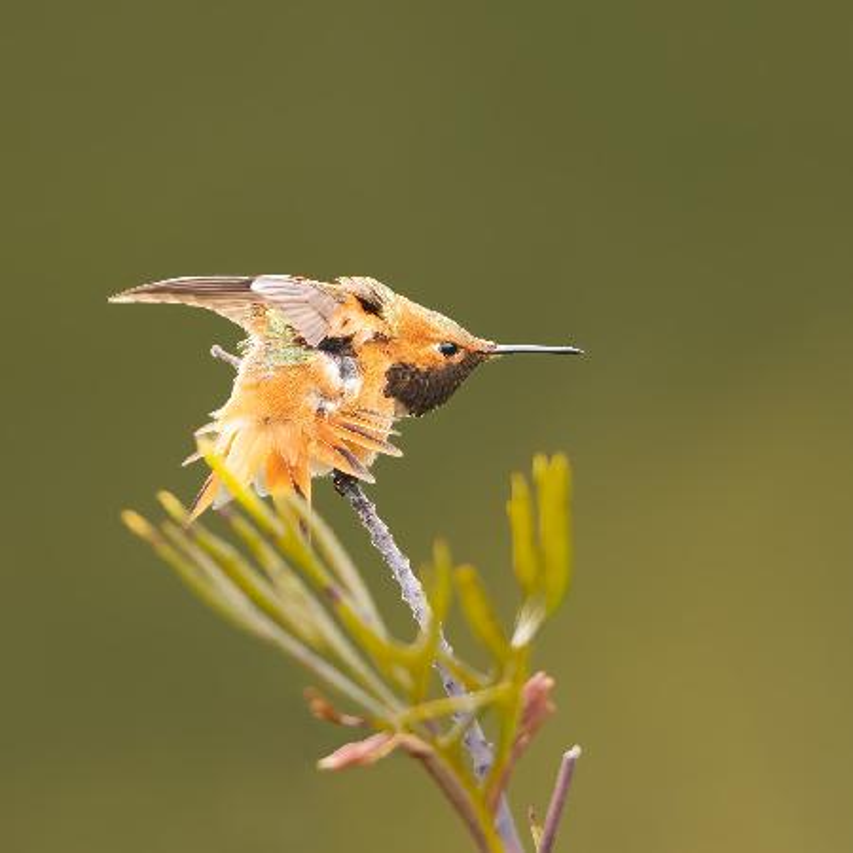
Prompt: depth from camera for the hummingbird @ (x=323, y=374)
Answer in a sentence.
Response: The distance from the camera to the hummingbird @ (x=323, y=374) comes out to 37.2cm.

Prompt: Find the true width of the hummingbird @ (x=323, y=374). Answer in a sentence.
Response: The hummingbird @ (x=323, y=374) measures 3.1cm across.

